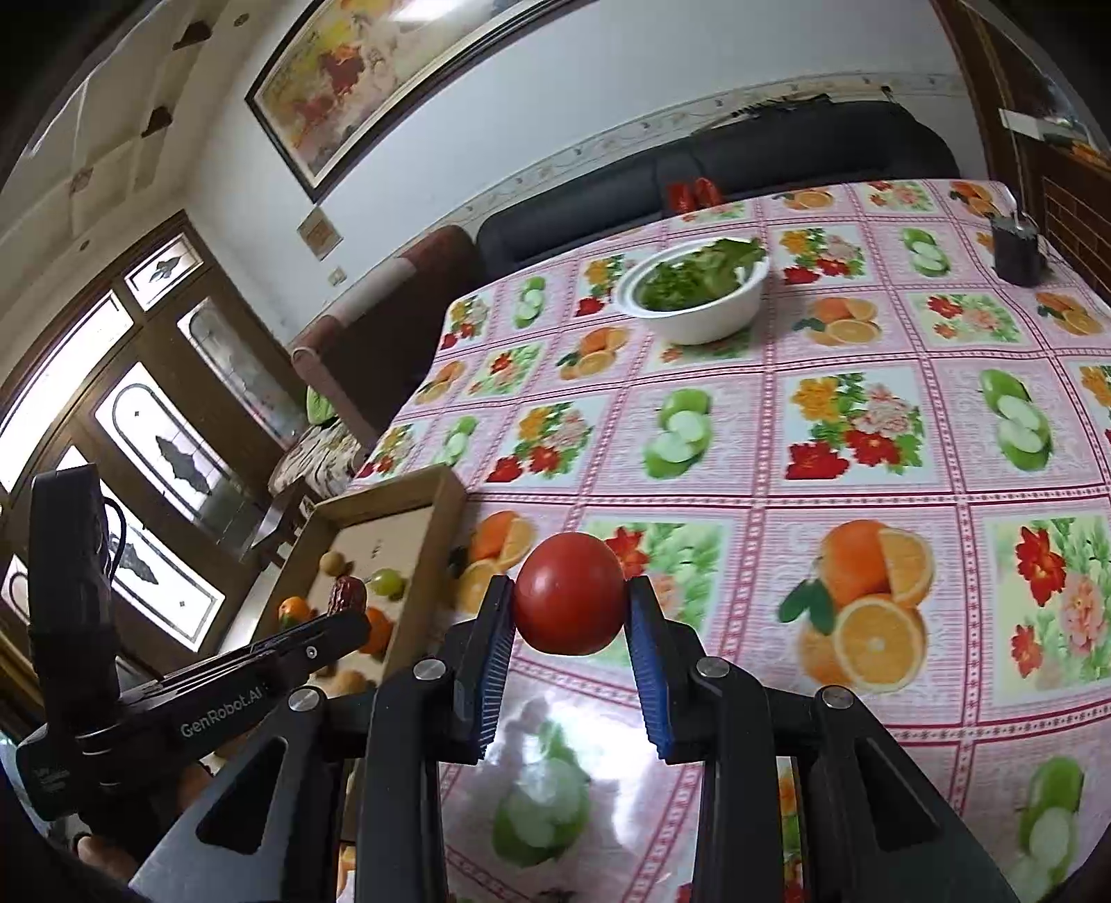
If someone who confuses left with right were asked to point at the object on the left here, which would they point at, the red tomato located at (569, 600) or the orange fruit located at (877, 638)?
the orange fruit
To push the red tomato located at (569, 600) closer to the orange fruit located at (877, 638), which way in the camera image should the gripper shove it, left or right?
right
